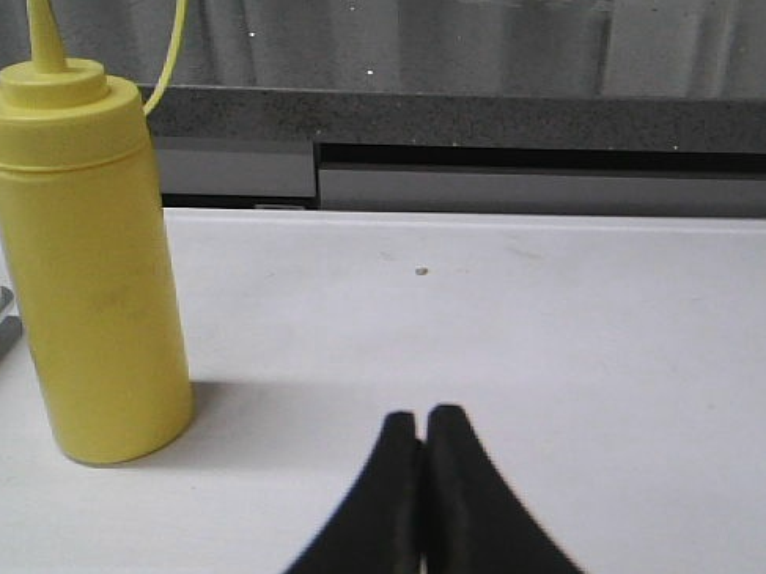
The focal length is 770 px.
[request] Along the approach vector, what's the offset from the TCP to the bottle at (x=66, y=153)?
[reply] Around 7 inches to go.
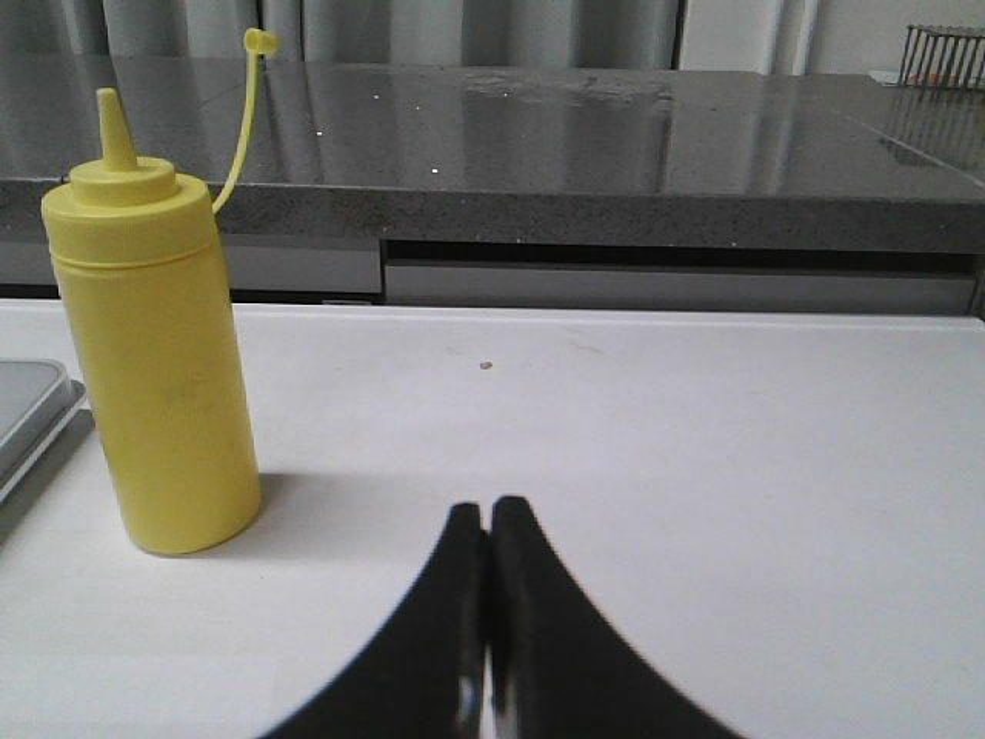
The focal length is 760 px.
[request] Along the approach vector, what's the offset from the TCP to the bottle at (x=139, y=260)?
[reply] Around 7 inches to go.
